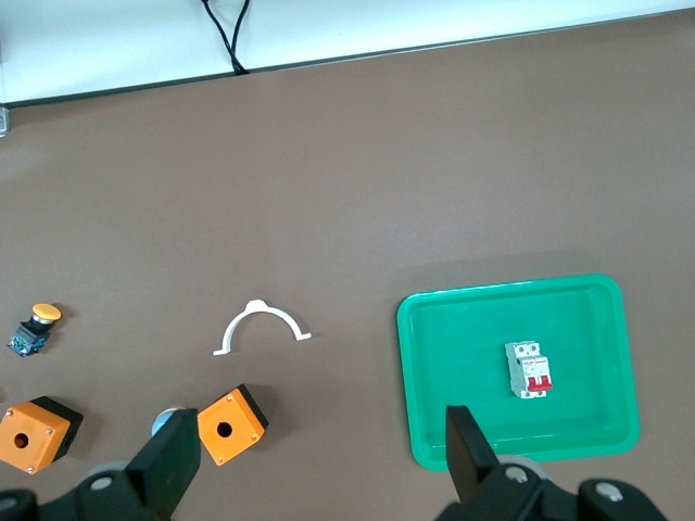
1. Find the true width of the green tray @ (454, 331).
331 mm
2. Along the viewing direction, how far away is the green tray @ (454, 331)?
649 mm
